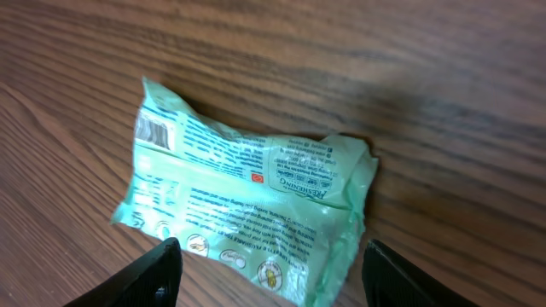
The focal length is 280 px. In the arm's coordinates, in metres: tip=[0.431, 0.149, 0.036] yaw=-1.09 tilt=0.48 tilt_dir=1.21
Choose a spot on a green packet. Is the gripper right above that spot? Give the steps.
Green packet: at (254, 195)
Spot straight below the gripper: (288, 231)
Error right in the picture ≈ -0.015 m
Error up in the picture ≈ 0.014 m
Picture right, in the arm's axes = (cos(yaw), sin(yaw)) = (cos(-1.09), sin(-1.09)) = (0.462, -0.887)
Picture up, in the arm's axes = (-sin(yaw), cos(yaw)) = (0.887, 0.462)
Move = error right · picture right + error up · picture up = -0.015 · (0.462, -0.887) + 0.014 · (0.887, 0.462) = (0.005, 0.020) m
New position = tip + move = (0.431, 0.149) + (0.005, 0.020) = (0.436, 0.169) m
Length of the move = √(0.005² + 0.020²) = 0.021 m
Lined up (within 0.02 m)? 0.021 ≥ 0.02, so no
